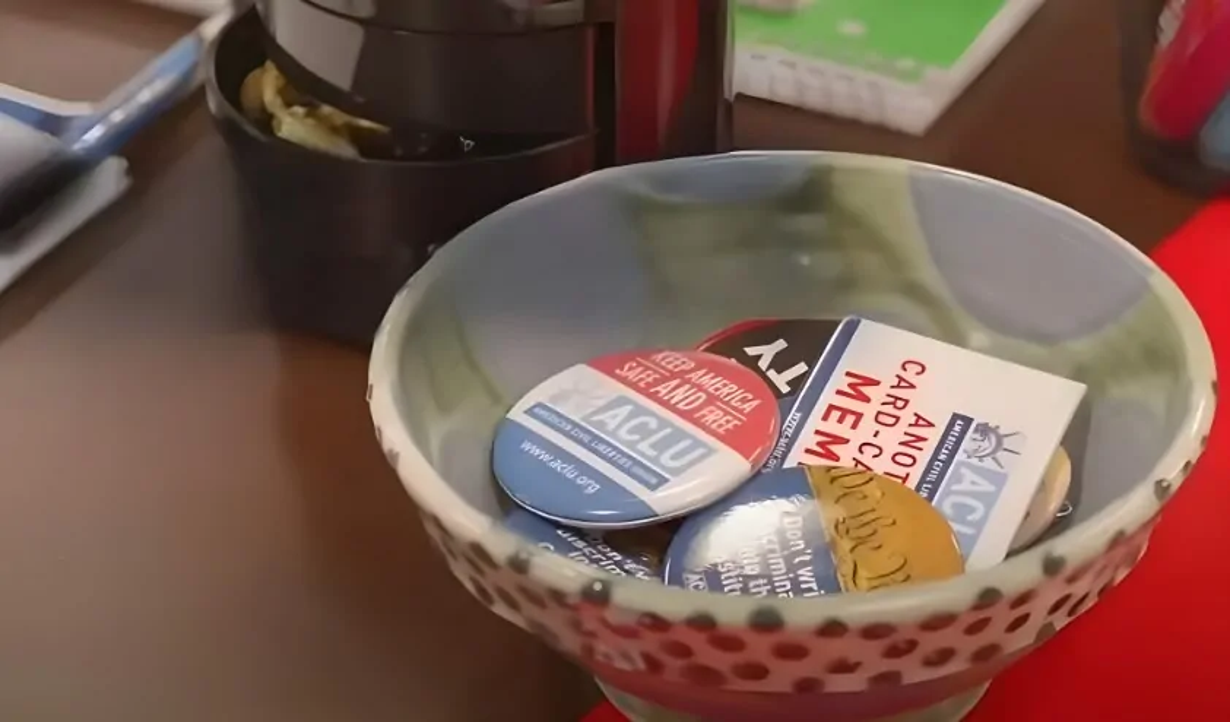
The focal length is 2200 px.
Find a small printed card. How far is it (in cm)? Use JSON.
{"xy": [934, 426], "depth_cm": 46.9}
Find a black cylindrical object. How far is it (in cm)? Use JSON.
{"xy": [355, 203], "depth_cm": 48.5}
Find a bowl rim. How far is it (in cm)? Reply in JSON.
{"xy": [789, 607], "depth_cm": 37.0}
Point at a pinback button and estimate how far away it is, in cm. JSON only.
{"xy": [814, 537], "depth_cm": 42.3}
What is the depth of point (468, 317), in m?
0.470
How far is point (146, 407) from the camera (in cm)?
51.4
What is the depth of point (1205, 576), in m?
0.470
